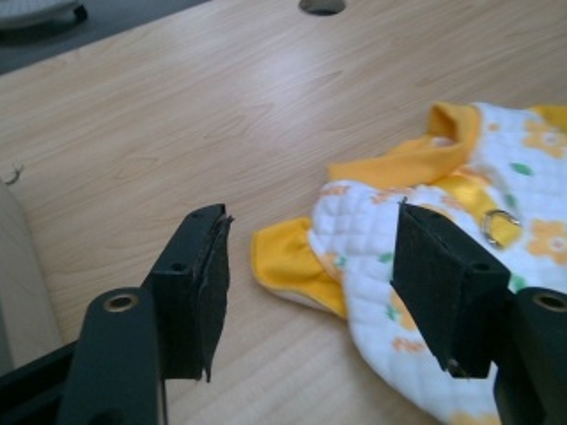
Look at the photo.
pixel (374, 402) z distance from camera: 177 mm.
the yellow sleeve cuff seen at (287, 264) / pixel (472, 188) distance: 116 mm.
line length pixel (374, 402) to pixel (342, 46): 295 mm.
